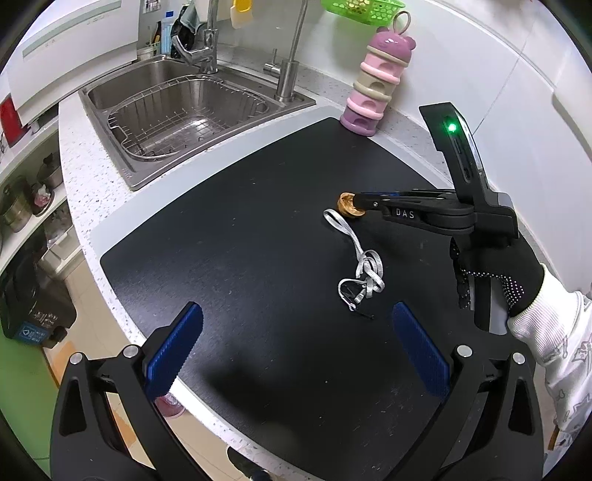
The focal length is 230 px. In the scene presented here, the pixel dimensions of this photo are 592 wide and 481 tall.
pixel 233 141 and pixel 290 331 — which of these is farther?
pixel 233 141

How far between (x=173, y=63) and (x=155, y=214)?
0.77 m

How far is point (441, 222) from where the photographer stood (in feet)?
0.48

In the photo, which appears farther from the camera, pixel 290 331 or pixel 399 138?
pixel 399 138

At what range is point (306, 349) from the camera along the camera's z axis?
17.9 centimetres

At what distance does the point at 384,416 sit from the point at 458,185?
8.32 inches

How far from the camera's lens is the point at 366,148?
36.6 cm

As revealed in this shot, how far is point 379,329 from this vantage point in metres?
0.20

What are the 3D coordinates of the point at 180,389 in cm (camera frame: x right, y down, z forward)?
(-9.4, 12.2, 13.8)

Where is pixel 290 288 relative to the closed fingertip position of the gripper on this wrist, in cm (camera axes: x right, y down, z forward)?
(-0.4, 1.0, 7.5)

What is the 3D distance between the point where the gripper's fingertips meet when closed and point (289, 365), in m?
0.08

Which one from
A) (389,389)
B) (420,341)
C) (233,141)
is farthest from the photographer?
(233,141)

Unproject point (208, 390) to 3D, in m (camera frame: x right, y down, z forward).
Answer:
(-0.070, 0.121, 0.143)

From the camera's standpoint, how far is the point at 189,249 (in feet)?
0.67

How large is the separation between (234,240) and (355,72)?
17.15 inches

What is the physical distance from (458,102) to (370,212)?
30.3 centimetres

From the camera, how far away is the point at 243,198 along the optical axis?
0.25 m

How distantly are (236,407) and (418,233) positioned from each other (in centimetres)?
29.4

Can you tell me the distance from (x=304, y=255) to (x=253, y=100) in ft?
1.25

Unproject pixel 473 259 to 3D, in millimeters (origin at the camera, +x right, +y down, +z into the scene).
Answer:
(152, 17, 152)

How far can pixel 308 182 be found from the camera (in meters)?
0.28

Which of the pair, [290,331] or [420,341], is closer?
[420,341]

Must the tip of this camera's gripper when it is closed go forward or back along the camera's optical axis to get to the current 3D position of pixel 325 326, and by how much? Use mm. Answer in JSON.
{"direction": "forward", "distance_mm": 63}

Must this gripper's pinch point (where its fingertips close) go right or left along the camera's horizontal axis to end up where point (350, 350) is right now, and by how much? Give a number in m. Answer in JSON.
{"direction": "right", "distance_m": 0.050}

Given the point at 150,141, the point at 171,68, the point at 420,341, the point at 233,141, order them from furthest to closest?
the point at 171,68 → the point at 150,141 → the point at 233,141 → the point at 420,341

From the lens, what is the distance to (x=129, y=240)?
19.3 centimetres

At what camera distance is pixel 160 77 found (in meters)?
0.60
